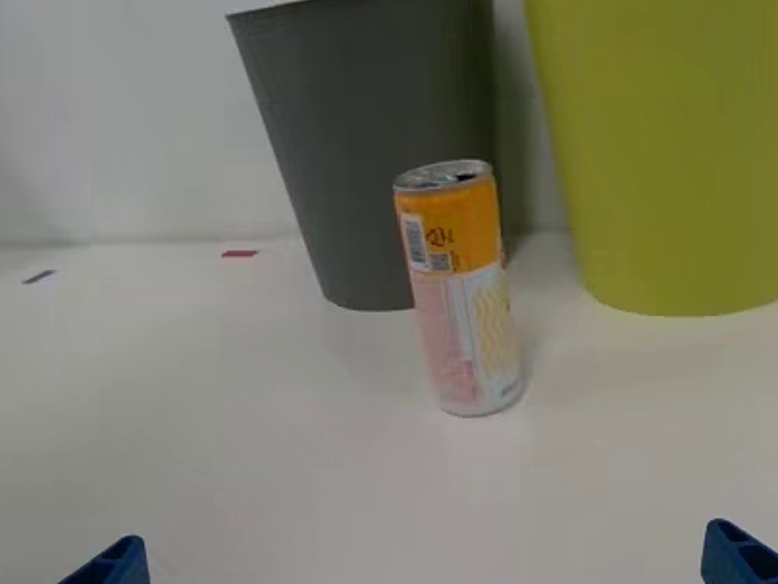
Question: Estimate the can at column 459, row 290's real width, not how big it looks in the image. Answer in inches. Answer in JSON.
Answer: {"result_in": 2.0}

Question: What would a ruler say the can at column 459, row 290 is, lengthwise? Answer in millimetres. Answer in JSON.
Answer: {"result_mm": 141}

